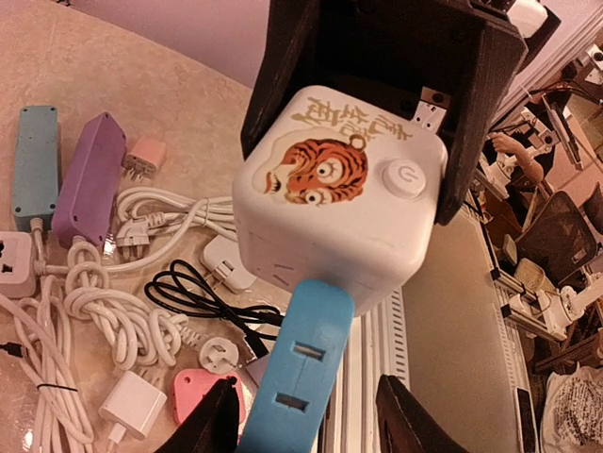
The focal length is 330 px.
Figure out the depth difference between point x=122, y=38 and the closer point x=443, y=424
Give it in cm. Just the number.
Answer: 9.3
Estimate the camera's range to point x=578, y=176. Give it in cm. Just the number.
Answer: 323.1
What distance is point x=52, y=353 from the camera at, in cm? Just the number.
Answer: 18.5
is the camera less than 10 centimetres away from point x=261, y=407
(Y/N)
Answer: Y
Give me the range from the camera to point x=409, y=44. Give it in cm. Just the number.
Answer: 12.2
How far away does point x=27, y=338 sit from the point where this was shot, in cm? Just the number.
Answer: 19.5
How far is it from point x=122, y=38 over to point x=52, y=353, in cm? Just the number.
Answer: 56.9
